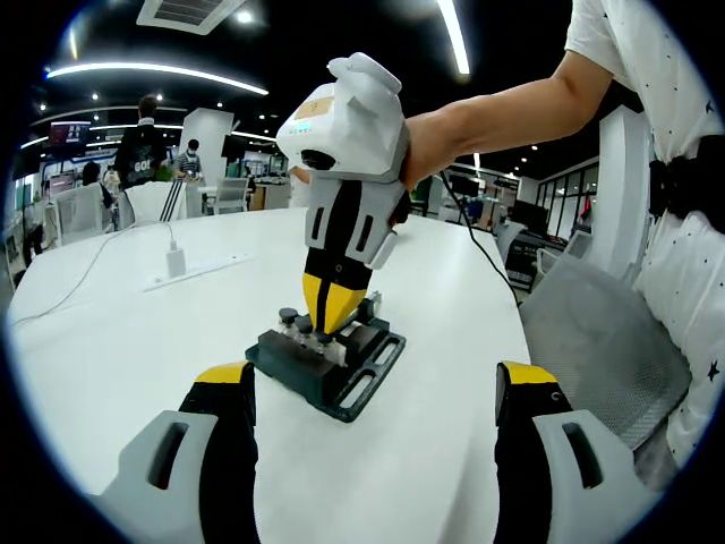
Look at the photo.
Relative to the camera, is point [225, 137] farther off than point [537, 96]?
Answer: Yep.
Relative to the camera, is the vise seen at [331, 365] farther off than point [350, 152]?
Answer: Yep.
Relative to the camera, is point [347, 251] farther off than point [257, 377]?
Answer: Nope.
